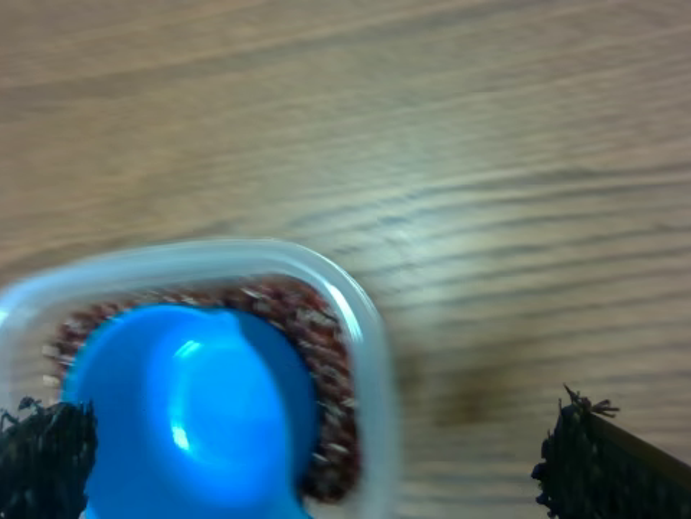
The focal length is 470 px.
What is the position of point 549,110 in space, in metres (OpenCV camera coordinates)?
(0.091, -0.067, 0.212)

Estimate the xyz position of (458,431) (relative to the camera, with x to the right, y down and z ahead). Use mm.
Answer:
(50, 76, 208)

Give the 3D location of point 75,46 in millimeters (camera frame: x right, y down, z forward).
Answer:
(-156, -123, 261)

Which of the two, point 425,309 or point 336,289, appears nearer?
point 336,289

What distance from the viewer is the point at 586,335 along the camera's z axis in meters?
0.201

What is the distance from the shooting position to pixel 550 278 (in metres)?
0.206

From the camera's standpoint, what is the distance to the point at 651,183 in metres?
0.202

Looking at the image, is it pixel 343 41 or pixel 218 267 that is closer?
pixel 218 267

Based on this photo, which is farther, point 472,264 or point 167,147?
point 167,147

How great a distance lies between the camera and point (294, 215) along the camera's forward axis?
0.750 feet

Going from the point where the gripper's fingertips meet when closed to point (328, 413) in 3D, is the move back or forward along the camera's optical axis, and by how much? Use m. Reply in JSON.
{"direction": "forward", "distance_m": 0.084}

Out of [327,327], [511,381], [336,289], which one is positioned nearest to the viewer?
[336,289]

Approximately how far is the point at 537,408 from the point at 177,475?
0.152m

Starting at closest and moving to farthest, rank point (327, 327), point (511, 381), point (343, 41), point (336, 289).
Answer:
point (336, 289) → point (327, 327) → point (511, 381) → point (343, 41)

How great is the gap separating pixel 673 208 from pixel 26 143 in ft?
1.087

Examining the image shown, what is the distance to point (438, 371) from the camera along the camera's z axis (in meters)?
0.211

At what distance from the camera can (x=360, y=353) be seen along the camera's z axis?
5.75 inches

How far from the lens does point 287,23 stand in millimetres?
238

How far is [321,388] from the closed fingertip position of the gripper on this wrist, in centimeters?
8.6

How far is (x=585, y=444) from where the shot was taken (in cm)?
8.6

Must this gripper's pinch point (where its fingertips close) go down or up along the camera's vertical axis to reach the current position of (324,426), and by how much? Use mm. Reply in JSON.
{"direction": "down", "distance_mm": 29}

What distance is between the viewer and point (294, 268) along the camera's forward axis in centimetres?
15.2

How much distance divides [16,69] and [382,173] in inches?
9.02

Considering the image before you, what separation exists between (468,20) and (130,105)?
181 millimetres

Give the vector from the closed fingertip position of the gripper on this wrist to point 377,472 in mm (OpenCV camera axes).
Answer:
(14, 31, 49)

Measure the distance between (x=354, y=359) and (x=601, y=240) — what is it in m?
0.127

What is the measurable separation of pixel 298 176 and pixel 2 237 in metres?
0.179
